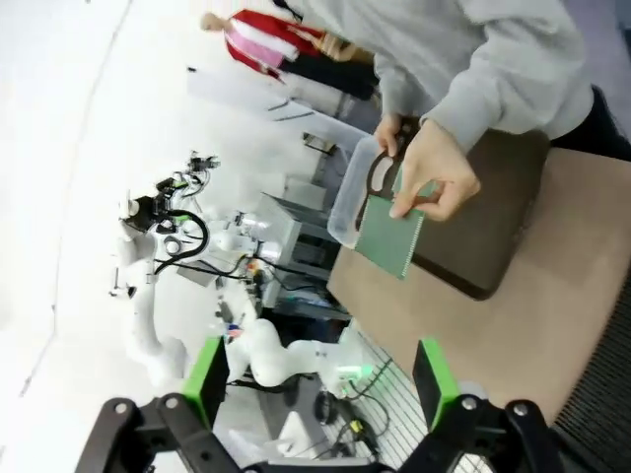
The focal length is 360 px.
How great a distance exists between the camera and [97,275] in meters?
3.10

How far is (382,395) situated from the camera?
1.05 metres

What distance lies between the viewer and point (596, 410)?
36.4 centimetres

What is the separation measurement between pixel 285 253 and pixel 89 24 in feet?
9.43

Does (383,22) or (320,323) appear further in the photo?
(320,323)

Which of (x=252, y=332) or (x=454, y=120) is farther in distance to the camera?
(x=252, y=332)

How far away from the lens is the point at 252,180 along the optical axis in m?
3.48

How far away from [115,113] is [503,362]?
3.40m

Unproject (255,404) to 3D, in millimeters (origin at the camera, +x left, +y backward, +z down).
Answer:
(669, -3652, 1776)

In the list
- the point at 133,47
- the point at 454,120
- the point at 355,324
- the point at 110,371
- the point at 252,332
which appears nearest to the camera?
the point at 454,120

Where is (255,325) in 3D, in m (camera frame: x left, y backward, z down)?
(0.194, -1.118, 0.258)

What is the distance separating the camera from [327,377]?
1153 mm

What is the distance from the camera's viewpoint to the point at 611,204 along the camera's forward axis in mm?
437

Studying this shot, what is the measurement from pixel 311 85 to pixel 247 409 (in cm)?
349.4

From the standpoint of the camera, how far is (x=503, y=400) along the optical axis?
1.782 feet

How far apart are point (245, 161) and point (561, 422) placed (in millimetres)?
3365

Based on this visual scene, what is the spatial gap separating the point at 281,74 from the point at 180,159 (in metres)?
1.24

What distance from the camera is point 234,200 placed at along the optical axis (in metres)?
3.46

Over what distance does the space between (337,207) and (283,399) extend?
2.82 metres

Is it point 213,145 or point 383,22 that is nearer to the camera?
point 383,22

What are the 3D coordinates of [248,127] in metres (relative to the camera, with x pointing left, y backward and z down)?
(0.654, -3.299, -1.171)

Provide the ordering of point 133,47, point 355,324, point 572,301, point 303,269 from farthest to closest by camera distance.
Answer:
point 133,47 > point 303,269 > point 355,324 > point 572,301

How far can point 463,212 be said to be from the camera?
0.58 metres
